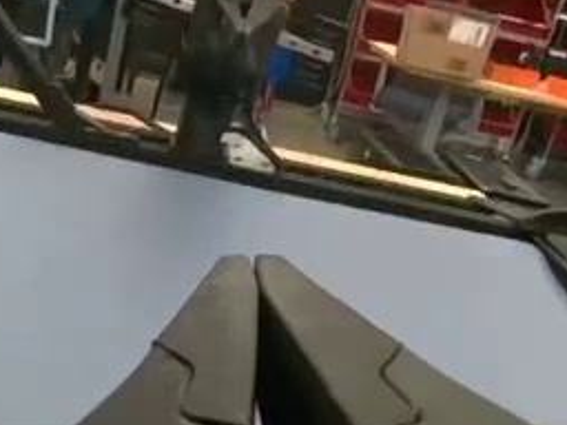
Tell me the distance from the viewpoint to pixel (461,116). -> 4935 millimetres
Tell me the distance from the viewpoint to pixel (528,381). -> 535 millimetres
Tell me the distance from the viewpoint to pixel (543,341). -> 605 millimetres
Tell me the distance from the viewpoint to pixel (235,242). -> 617 millimetres
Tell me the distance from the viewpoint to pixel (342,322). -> 86 millimetres
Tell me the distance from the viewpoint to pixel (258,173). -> 765 millimetres
